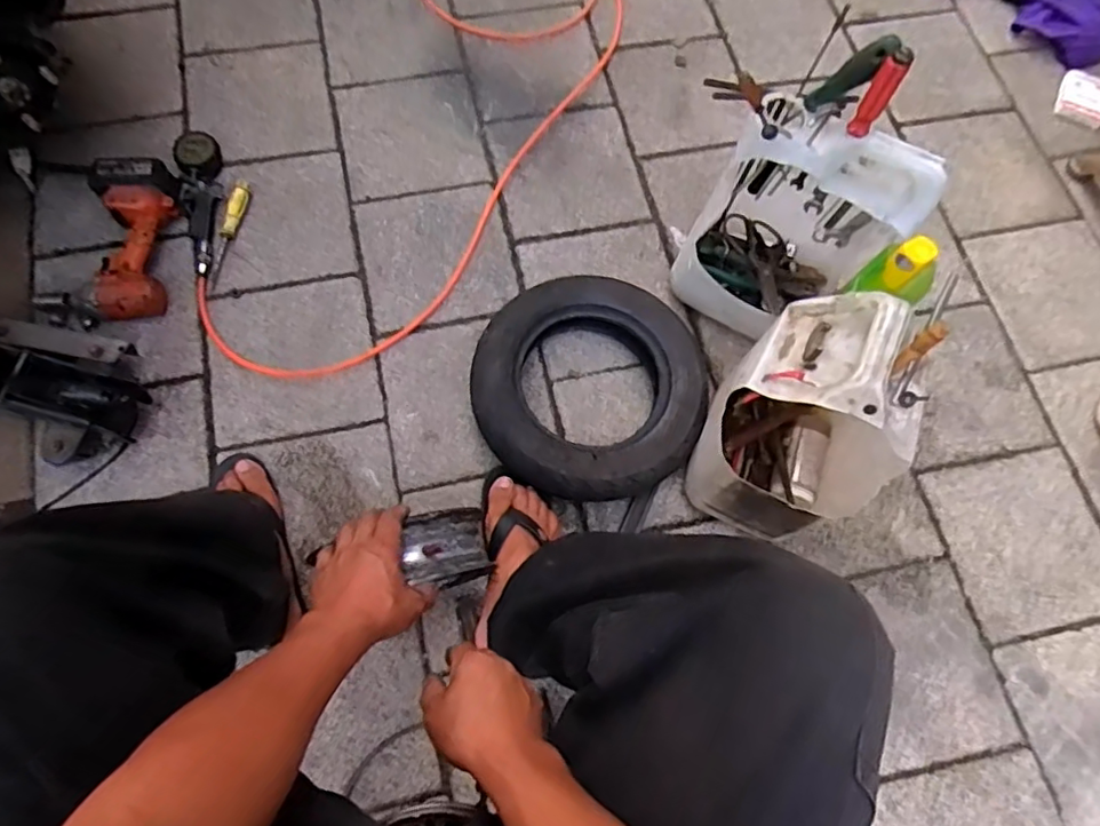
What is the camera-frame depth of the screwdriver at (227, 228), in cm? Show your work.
Edges: (249, 184), (208, 288)
Real size parallel to the image plane ≈ 18.1 cm
Size in the image = sqrt((249 - 208)^2 + (288 - 184)^2) = 112 px
Focal length ≈ 650 px
Depth = focal length * real size / size in the image = 650 * 18.1 / 112 = 105.0 cm
